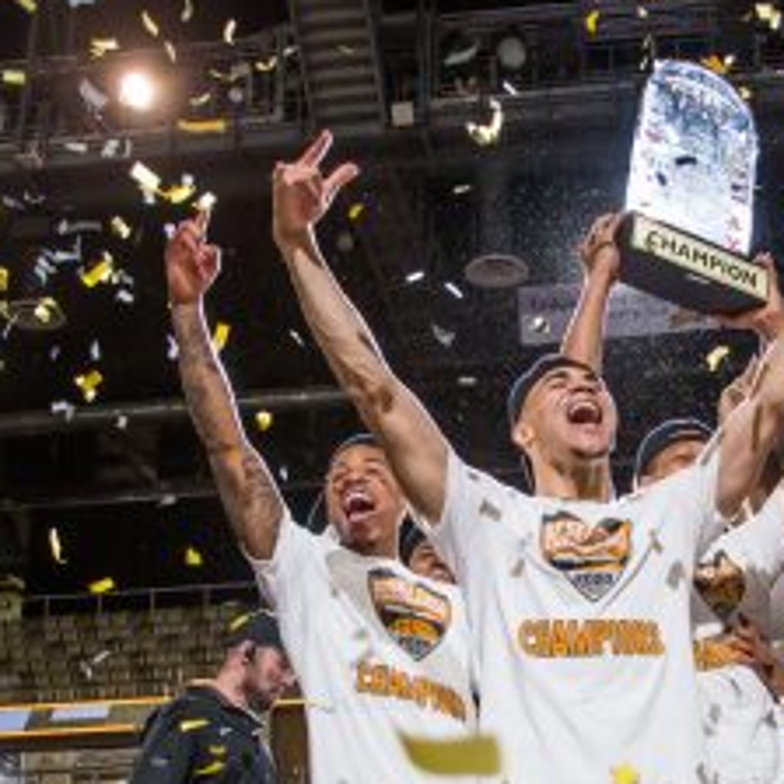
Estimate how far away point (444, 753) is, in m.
3.559
